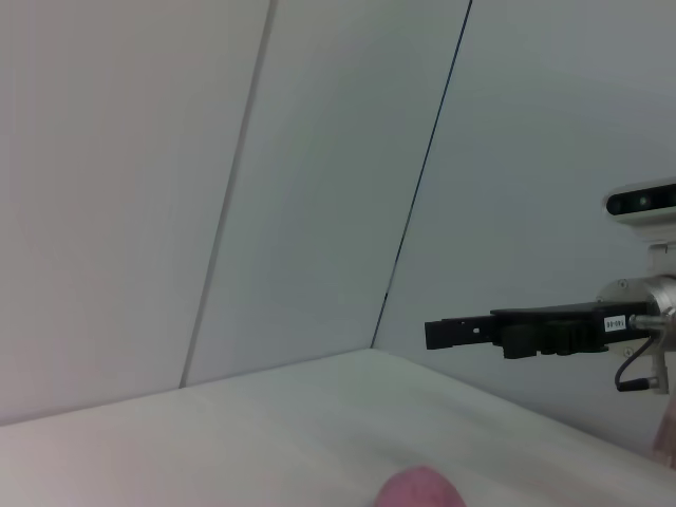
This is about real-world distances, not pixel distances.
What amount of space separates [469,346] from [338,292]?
0.694ft

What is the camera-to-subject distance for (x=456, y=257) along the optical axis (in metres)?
0.899

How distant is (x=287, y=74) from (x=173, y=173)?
0.161 metres

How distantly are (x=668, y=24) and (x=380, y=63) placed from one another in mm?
347

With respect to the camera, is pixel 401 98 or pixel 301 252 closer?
pixel 301 252

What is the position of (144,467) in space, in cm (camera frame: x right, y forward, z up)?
(-13.4, 46.6, -15.2)

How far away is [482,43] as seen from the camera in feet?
2.877

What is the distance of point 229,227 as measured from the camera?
0.613m

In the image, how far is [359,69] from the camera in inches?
28.18

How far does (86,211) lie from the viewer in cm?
47.9

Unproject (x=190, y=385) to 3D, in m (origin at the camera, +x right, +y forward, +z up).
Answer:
(-0.138, 0.633, -0.126)

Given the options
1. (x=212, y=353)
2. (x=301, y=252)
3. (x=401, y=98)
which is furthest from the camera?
(x=401, y=98)

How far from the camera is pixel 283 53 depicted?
23.85 inches

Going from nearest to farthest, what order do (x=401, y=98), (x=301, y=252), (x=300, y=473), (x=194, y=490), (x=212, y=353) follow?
(x=194, y=490), (x=300, y=473), (x=212, y=353), (x=301, y=252), (x=401, y=98)

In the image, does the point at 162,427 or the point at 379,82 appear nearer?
the point at 162,427

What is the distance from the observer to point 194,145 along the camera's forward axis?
1.794 ft

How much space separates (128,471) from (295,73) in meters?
0.387

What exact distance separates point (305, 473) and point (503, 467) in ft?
0.737

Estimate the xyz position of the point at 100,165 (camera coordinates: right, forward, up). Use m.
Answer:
(-0.170, 0.478, 0.067)

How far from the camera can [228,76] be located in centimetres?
55.6

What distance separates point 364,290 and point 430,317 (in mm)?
108

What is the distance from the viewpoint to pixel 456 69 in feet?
2.936

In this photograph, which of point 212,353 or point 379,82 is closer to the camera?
point 212,353
